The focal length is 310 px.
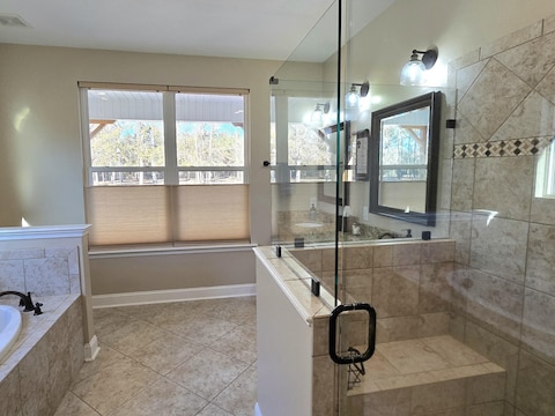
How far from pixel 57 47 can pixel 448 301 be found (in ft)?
13.3

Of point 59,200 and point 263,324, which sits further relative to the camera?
point 59,200

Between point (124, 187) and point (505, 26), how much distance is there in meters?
3.34

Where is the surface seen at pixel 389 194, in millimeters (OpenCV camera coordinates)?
(825, -99, 2388)

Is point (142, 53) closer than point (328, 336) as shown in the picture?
No

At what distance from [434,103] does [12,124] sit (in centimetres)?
377

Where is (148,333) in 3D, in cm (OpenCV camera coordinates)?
(-119, 115, 279)

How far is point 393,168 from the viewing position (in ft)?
7.70

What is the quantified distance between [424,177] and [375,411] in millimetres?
1440

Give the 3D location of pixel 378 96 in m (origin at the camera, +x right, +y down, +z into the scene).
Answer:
(0.75, -0.84, 2.40)

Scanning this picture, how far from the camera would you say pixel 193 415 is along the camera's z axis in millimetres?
1874

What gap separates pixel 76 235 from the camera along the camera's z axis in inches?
88.4

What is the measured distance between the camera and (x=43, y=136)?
119 inches

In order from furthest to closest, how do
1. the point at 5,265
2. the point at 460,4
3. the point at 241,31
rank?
1. the point at 241,31
2. the point at 5,265
3. the point at 460,4

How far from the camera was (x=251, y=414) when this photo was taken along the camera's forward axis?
191 centimetres

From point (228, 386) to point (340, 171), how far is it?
1.65 meters

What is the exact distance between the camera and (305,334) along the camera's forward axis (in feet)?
3.62

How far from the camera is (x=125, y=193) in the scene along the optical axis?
331 cm

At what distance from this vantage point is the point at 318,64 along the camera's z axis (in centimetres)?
238

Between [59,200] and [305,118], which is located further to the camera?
[59,200]

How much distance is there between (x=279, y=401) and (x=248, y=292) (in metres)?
2.30

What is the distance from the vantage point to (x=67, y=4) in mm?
2255

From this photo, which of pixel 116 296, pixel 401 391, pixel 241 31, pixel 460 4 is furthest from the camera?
pixel 116 296
